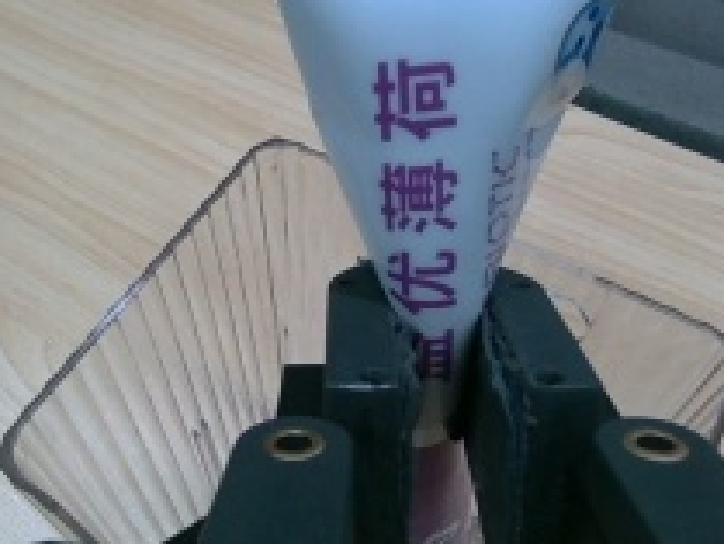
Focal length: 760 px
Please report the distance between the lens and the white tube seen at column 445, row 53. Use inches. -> 2.6 in.
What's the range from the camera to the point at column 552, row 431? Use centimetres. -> 7.5 cm.
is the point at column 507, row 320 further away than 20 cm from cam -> No.
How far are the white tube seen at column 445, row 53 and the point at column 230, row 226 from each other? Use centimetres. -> 10.7 cm.
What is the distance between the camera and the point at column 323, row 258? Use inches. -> 7.4 in.
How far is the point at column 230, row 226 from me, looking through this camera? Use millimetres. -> 167 mm.
